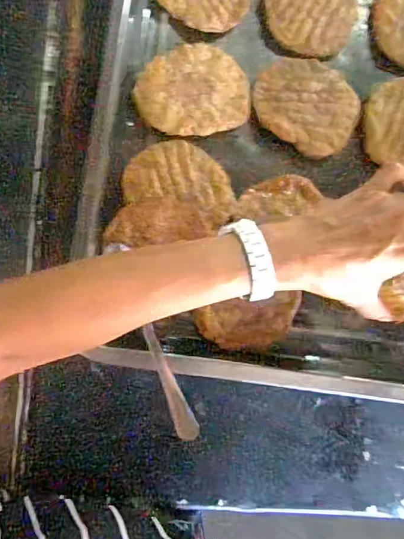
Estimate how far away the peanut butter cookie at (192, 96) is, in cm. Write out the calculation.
Edge pixels: (132, 90), (250, 90)
True span ≈ 11.8 cm
Span in the image = 250 - 132 = 118 px
Focal length ≈ 470 px
Depth = focal length · true span / span in the image = 470 · 11.8 / 118 = 47.0 cm
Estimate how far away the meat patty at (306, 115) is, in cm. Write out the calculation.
Edge pixels: (252, 109), (360, 109)
True span ≈ 11.1 cm
Span in the image = 360 - 252 = 108 px
Depth = focal length · true span / span in the image = 470 · 11.1 / 108 = 48.3 cm
